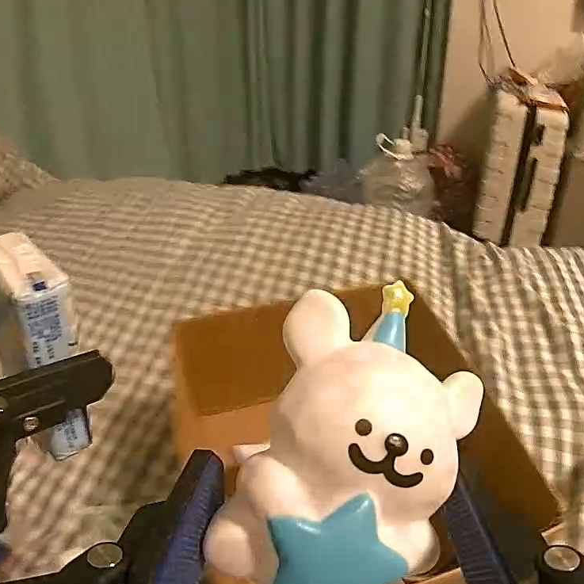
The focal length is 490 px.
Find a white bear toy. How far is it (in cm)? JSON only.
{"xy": [366, 446], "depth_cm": 8.5}
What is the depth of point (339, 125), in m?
2.11
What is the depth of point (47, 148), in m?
1.04
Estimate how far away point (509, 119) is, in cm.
146.4
